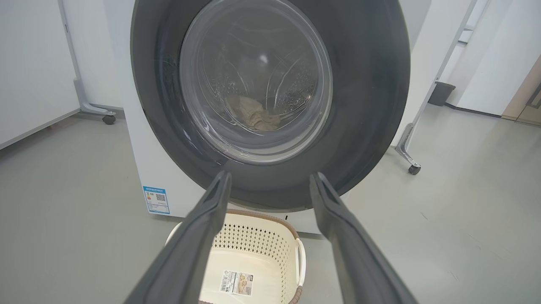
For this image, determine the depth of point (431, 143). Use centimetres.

The z-distance from the camera to point (431, 143) is 157.0 centimetres.

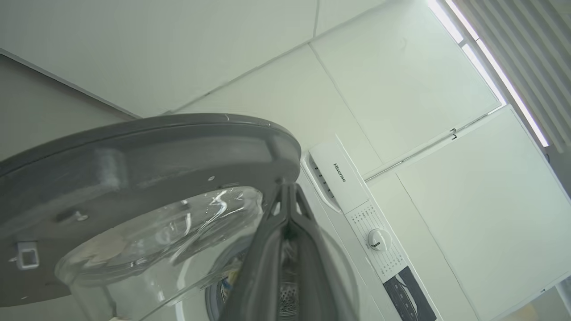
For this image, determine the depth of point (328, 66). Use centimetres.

The z-distance from the camera to point (328, 66) is 129.0 centimetres.

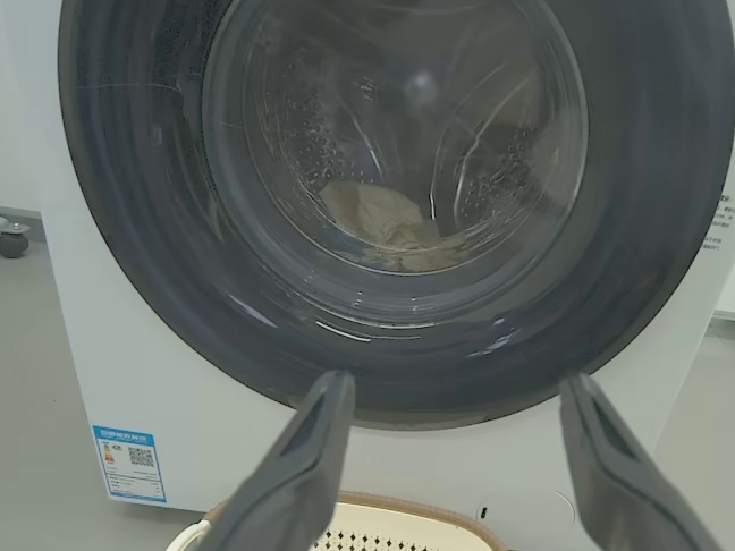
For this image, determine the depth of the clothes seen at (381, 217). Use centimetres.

The z-distance from the camera to the clothes seen at (381, 217) is 50.4 centimetres.

